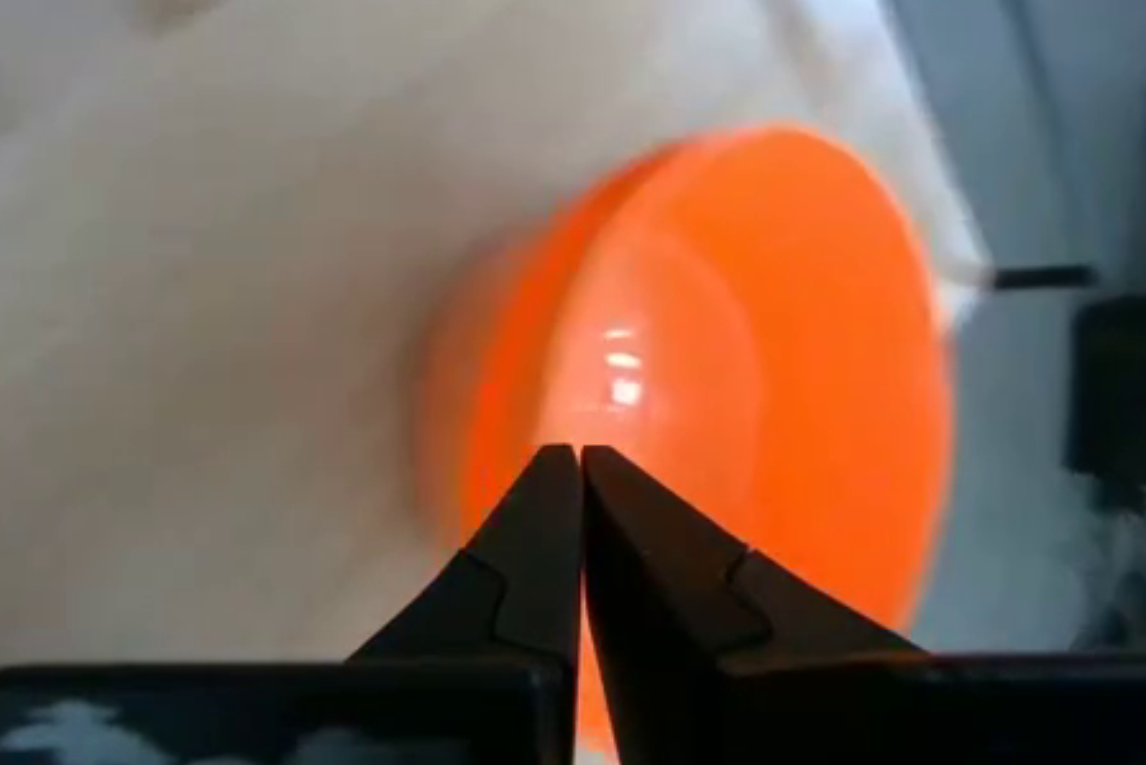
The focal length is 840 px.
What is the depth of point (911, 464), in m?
0.182
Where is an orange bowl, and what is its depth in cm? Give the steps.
Pixel: (727, 379)
Edge pixels: (463, 299), (946, 398)
Size in the image = sqrt((946 - 463)**2 + (398 - 299)**2) = 493 px
True size ~ 10.7 cm
Distance = focal length * true size / size in the image = 840 * 10.7 / 493 = 18.2 cm
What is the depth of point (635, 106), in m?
0.197
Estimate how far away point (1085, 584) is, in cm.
231.8
